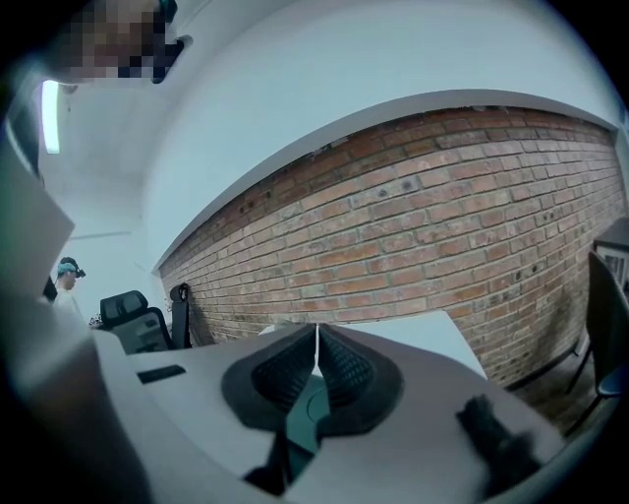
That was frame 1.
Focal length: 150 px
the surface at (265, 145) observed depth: 17.8 inches
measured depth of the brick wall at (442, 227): 15.8 inches
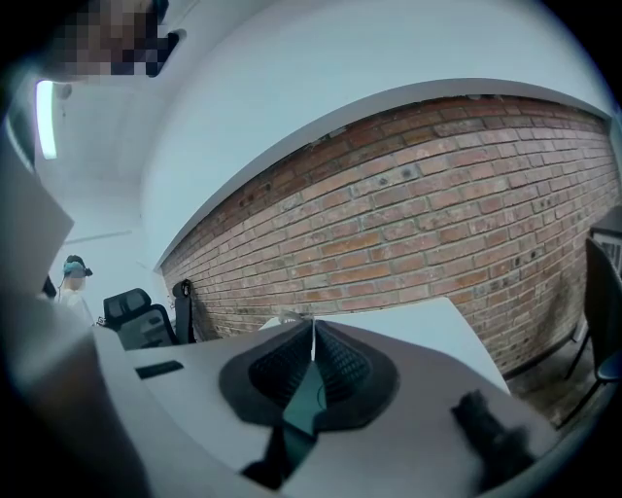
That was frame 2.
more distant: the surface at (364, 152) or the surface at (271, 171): The surface at (271, 171)
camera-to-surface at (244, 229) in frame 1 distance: 28.6 inches
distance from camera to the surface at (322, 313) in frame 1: 23.9 inches
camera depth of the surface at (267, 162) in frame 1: 18.8 inches
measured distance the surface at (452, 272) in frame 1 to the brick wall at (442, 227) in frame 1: 6.1 inches
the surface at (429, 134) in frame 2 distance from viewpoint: 13.9 inches
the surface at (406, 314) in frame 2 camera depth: 16.8 inches
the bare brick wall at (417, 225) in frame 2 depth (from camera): 16.9 inches
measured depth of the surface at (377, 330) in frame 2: 16.4 inches
